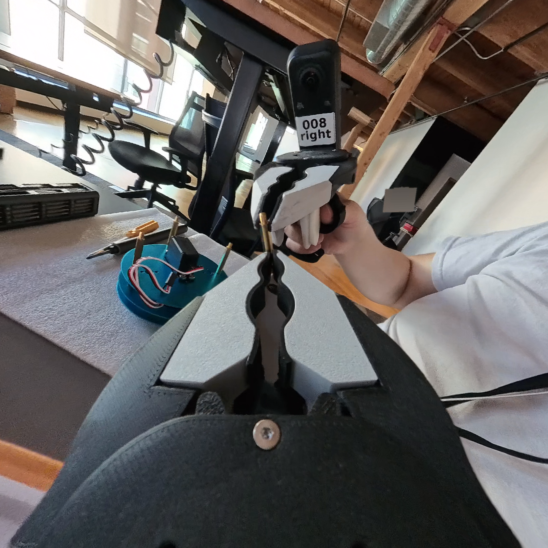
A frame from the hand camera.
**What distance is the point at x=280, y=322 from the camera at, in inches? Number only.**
13.7

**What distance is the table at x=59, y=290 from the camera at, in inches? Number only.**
9.0

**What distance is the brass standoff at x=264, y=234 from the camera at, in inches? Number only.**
5.4

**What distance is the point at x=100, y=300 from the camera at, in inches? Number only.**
9.4

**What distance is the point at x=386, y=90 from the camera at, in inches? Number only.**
23.1

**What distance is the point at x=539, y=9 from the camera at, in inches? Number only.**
93.6

